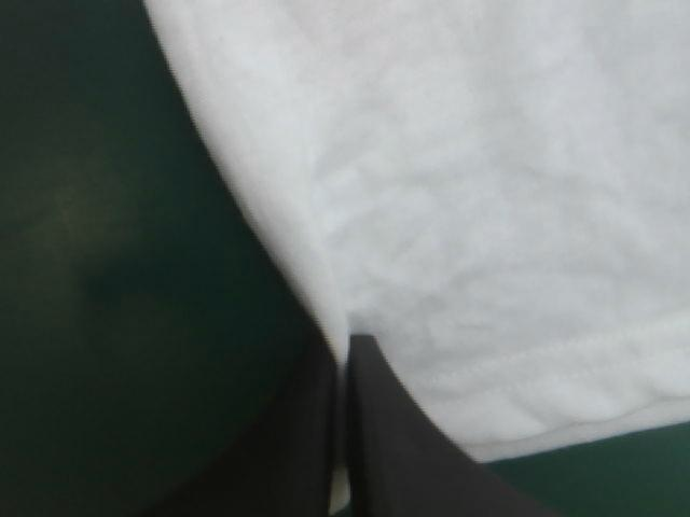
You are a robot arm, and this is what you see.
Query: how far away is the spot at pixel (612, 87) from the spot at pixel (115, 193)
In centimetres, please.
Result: Approx. 9.8 centimetres.
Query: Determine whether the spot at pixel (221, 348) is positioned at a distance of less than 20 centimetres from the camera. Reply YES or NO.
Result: YES.
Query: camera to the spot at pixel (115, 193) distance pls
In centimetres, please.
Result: Approx. 9.2 centimetres.
